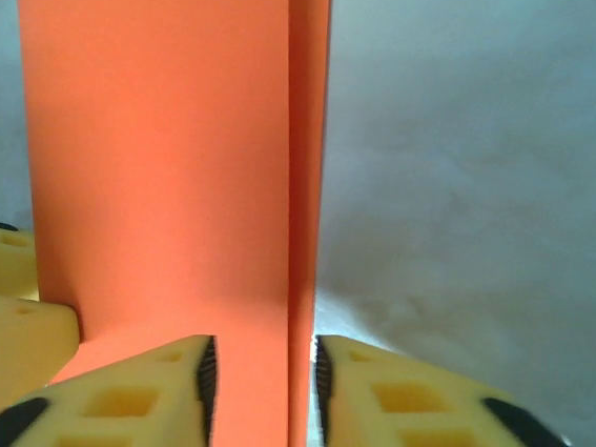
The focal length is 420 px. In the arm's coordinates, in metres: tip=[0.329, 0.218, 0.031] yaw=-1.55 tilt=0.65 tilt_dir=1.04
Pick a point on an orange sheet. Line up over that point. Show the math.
Orange sheet: pixel (155, 42)
Spot straight below the gripper: (306, 324)
Error right in the picture ≈ -0.039 m
Error up in the picture ≈ 0.075 m
Picture right, in the arm's axes = (cos(yaw), sin(yaw)) = (cos(-1.55), sin(-1.55)) = (0.021, -1.000)
Picture up, in the arm's axes = (-sin(yaw), cos(yaw)) = (1.000, 0.021)
Move = error right * picture right + error up * picture up = -0.039 * (0.021, -1.000) + 0.075 * (1.000, 0.021) = (0.074, 0.041) m
Target = tip + move = (0.329, 0.218) + (0.074, 0.041) = (0.403, 0.259) m
Distance to move = sqrt(0.074^2 + 0.041^2) = 0.085 m
Lined up already (within 0.02 m)? 0.085 >= 0.02, so no
